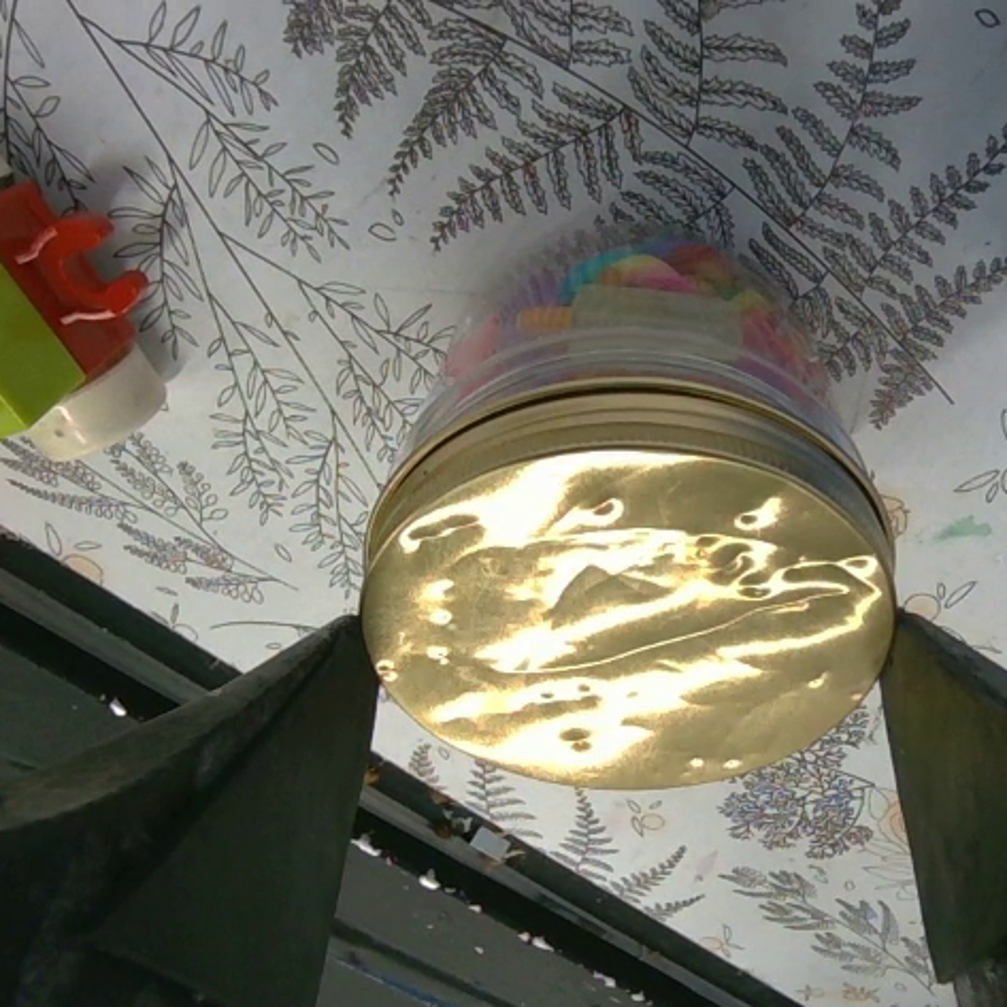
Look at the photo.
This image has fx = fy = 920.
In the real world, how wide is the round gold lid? I'd say 7.7 centimetres.
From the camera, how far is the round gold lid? 13.5 centimetres from the camera.
